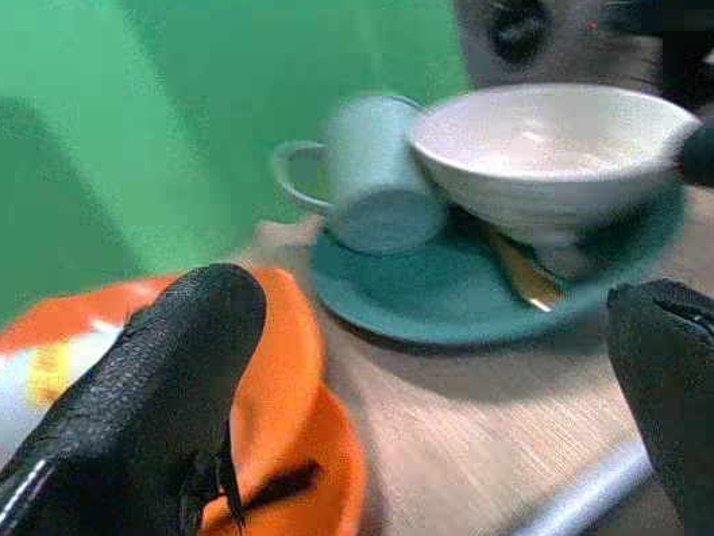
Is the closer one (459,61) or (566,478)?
(566,478)

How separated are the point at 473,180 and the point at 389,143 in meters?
0.078

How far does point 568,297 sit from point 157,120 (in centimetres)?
29.0

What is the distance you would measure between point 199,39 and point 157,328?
1.130 ft

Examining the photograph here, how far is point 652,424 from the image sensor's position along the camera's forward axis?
8.3 cm

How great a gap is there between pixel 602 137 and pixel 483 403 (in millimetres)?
179

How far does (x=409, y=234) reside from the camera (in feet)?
1.094

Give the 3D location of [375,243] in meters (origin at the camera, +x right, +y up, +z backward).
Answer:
(0.012, 0.015, -0.341)

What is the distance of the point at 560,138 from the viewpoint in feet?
1.091

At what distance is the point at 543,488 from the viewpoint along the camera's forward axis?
212 mm

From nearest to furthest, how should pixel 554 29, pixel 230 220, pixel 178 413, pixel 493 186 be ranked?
1. pixel 178 413
2. pixel 493 186
3. pixel 230 220
4. pixel 554 29

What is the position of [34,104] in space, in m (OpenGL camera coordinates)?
(-0.201, 0.102, -0.348)

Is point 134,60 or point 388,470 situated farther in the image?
point 134,60

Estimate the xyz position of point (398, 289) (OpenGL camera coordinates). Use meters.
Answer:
(0.025, -0.013, -0.321)

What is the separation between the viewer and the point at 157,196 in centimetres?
39.9

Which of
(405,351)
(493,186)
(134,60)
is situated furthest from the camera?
(134,60)

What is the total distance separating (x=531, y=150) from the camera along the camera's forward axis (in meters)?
0.334

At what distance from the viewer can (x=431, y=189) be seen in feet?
0.991

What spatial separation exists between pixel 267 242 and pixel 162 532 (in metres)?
0.363

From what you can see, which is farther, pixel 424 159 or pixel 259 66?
pixel 259 66

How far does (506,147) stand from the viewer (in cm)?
33.7

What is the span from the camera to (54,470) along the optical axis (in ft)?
0.182
